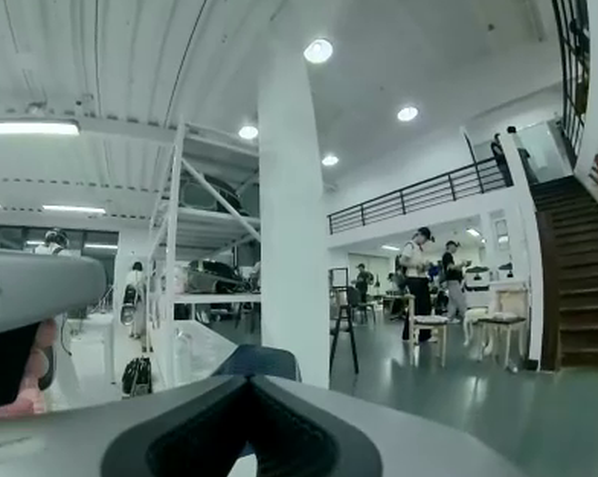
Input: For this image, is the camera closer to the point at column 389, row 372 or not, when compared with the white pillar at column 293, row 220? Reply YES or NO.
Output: NO
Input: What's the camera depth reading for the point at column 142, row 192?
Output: The camera is 384 centimetres from the point at column 142, row 192.
